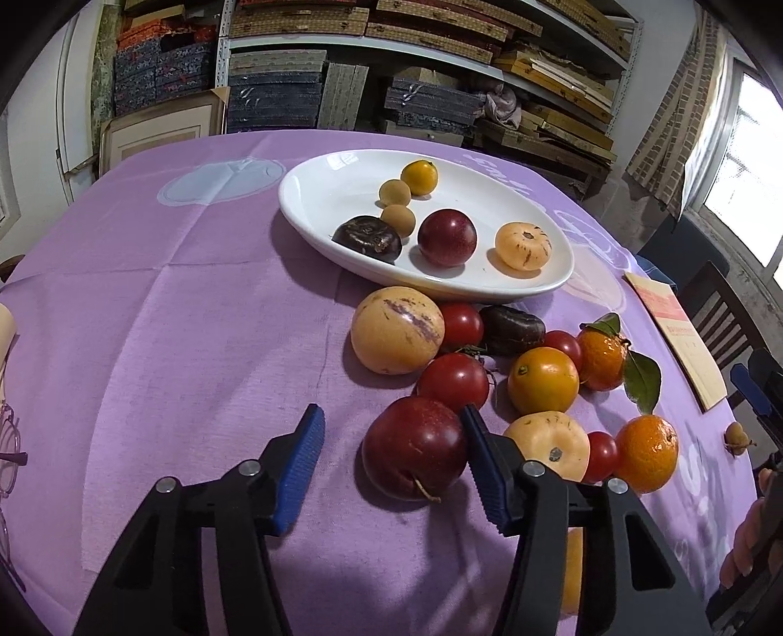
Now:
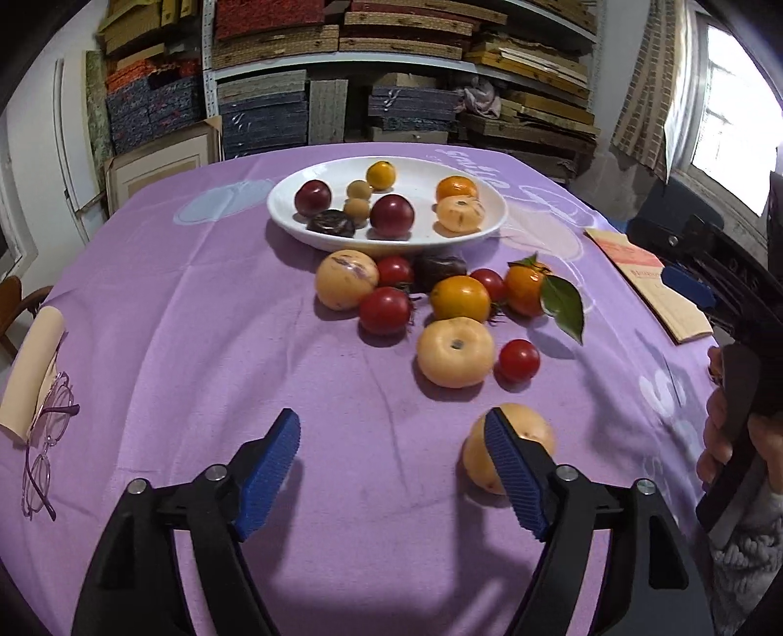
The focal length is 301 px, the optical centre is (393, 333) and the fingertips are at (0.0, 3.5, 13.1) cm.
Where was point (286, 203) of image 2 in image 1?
[305, 197]
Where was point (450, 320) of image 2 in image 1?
[545, 416]
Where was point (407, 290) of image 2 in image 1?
[478, 356]
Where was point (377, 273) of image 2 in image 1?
[443, 328]
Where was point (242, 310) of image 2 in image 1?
[239, 350]
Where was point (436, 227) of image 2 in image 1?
[490, 257]
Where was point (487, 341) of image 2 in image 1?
[583, 449]
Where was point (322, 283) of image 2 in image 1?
[370, 339]
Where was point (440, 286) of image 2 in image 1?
[526, 362]
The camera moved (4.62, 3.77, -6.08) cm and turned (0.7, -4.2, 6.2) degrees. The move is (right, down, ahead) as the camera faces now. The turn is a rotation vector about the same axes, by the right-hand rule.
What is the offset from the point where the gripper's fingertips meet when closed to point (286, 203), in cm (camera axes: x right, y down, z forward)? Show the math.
Same point in image 1: (305, 197)
Lens distortion: too large to triangulate
Depth by eye ≈ 28.5 cm
Right of the camera ≈ -11.4 cm
Down from the camera ≈ -13.9 cm
Offset = (right, down, depth) - fingertips = (-11.4, -13.9, 28.5) - (0.0, 3.5, 13.1) = (-11.4, -17.4, 15.4) cm
Would closing now pinch that exact spot? no
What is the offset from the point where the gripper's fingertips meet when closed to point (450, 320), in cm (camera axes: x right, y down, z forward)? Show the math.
Same point in image 1: (545, 416)
Lens distortion: too large to triangulate
Depth by eye ≈ 17.3 cm
Right of the camera = (x - centre x) · depth / focal length = (450 - 393) · 17.3 / 301 = 3.3 cm
Down from the camera = (y - centre y) · depth / focal length = (320 - 333) · 17.3 / 301 = -0.7 cm
Offset = (right, down, depth) - fingertips = (3.3, -0.7, 17.3) - (0.0, 3.5, 13.1) = (3.3, -4.2, 4.2) cm
Would closing now pinch that exact spot? no
